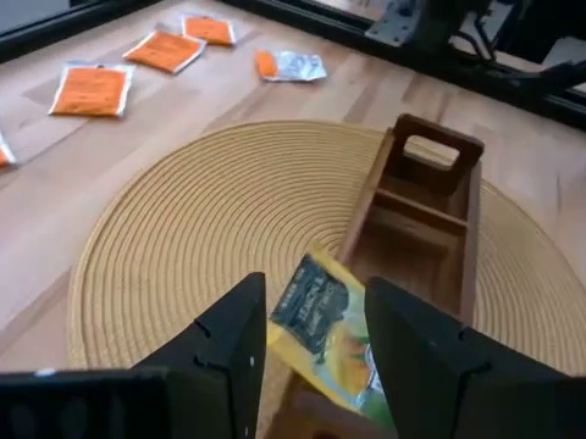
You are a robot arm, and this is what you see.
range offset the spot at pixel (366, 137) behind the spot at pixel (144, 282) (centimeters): 15
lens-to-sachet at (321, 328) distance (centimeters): 17
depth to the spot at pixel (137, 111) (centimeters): 37
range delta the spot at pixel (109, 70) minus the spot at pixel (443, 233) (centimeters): 12
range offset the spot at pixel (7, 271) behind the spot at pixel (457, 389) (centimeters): 17
